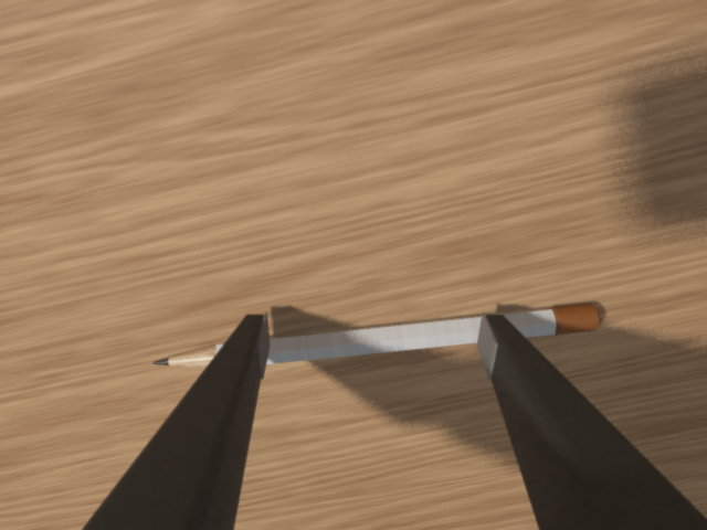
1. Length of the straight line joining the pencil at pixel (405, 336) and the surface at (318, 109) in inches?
Estimated: 2.9 inches.
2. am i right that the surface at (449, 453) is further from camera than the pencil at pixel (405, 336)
yes
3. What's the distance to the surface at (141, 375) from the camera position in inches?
6.6 inches from the camera.
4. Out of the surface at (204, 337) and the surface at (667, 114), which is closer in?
The surface at (667, 114), I think.
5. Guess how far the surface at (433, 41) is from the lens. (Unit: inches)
Its depth is about 4.8 inches.
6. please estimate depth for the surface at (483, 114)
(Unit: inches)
About 5.2 inches from the camera.
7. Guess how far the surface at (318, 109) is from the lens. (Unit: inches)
That's 5.0 inches.
